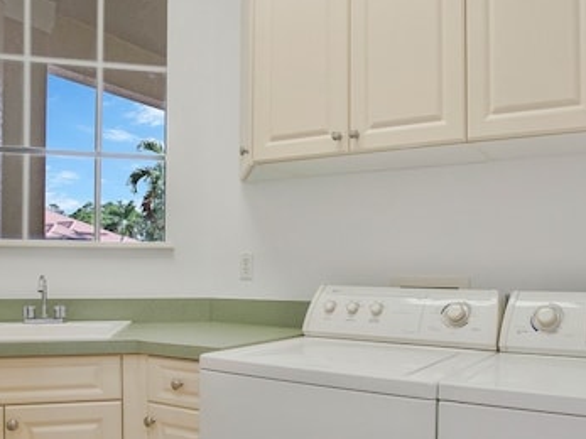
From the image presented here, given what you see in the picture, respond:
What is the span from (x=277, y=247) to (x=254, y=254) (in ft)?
0.40

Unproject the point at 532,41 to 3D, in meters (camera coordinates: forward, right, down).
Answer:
(1.34, 0.64, -0.47)

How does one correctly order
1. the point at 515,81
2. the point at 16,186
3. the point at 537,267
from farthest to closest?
1. the point at 16,186
2. the point at 537,267
3. the point at 515,81

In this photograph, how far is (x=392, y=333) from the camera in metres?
1.58

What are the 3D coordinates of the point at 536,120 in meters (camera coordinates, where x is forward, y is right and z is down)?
(1.33, 0.65, -0.26)

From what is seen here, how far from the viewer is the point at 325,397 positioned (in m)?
1.16

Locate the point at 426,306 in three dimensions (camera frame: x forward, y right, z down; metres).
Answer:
(1.58, 0.41, 0.27)

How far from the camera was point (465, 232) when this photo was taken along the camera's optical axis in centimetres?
176

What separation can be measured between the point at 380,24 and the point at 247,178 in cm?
88

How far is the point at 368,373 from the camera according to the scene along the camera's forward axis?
113 centimetres

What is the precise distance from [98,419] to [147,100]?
1414 millimetres

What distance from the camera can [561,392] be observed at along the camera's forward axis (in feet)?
2.98

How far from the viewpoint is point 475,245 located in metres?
1.73

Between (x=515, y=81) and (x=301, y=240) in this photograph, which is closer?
(x=515, y=81)

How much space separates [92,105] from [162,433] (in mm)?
1530

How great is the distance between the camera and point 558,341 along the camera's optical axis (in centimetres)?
131

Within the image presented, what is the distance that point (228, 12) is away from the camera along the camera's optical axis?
94.7 inches

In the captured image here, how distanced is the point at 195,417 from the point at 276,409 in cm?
49

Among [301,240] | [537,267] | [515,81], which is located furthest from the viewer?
[301,240]

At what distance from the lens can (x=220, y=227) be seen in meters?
2.34

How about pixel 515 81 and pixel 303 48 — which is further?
pixel 303 48

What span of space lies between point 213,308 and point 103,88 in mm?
1109

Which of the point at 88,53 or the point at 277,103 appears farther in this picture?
the point at 88,53
